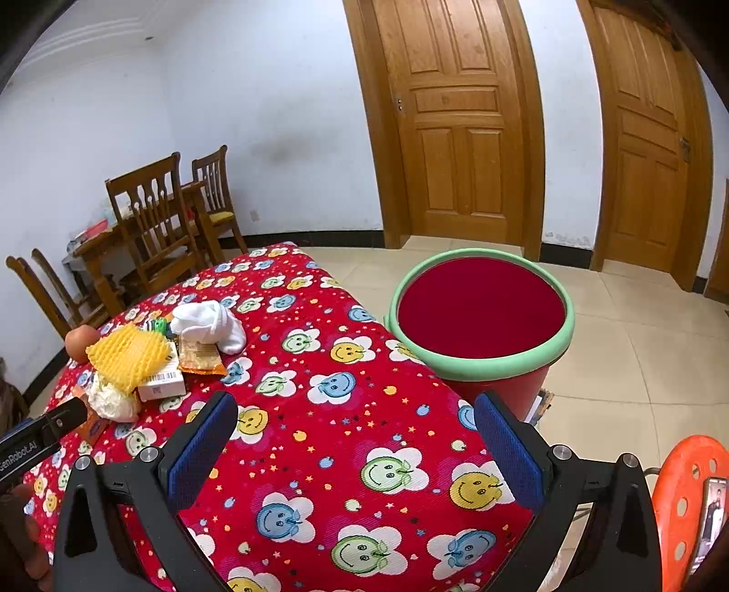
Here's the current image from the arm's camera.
What is the distance between the camera and point <522, 115>?
(A) 0.3 m (B) 1.1 m (C) 0.6 m (D) 2.1 m
Answer:
(B) 1.1 m
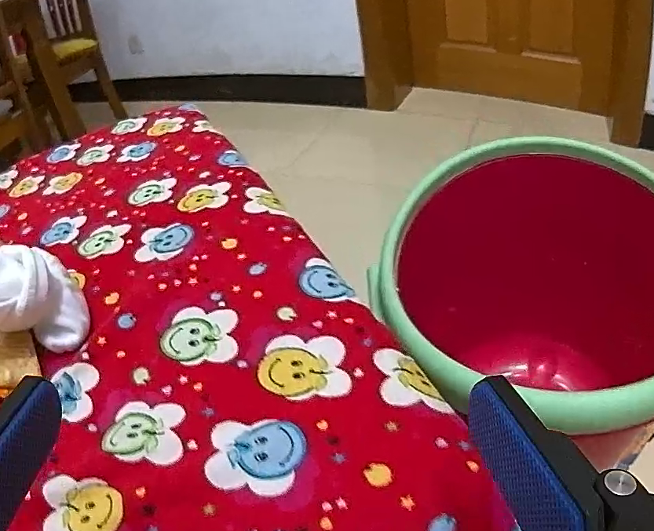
What is the distance between the camera and point <527, 278>?
(A) 0.3 m (B) 0.4 m
Answer:
(B) 0.4 m
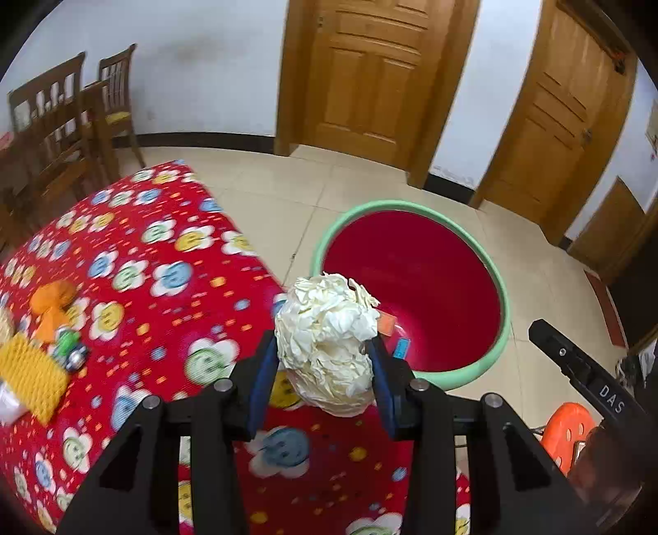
What is the distance between the camera and the red smiley-flower cloth at <165, 288>?
(A) 0.4 m (B) 0.2 m
Answer:
(B) 0.2 m
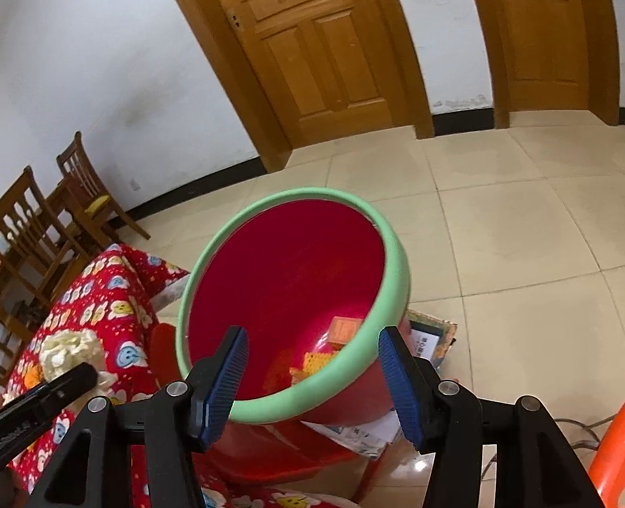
What is the distance between the camera and the orange box at <346, 329>?
(A) 0.2 m (B) 0.4 m
Answer:
(B) 0.4 m
